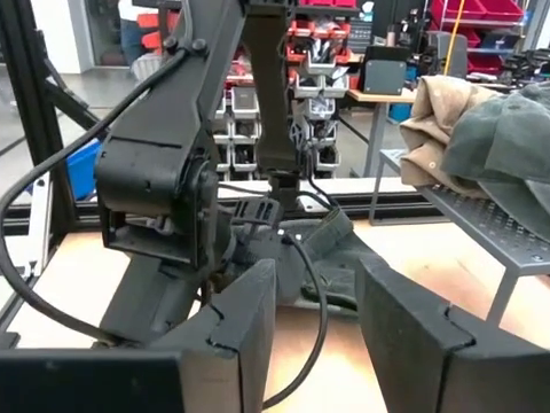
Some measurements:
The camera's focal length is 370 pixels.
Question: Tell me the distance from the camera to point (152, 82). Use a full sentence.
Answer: The depth at point (152, 82) is 10.1 in.

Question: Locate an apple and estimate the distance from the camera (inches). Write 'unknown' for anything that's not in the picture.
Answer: unknown

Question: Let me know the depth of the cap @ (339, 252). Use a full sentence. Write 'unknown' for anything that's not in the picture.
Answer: The cap @ (339, 252) appears at a camera distance of 21.7 in.

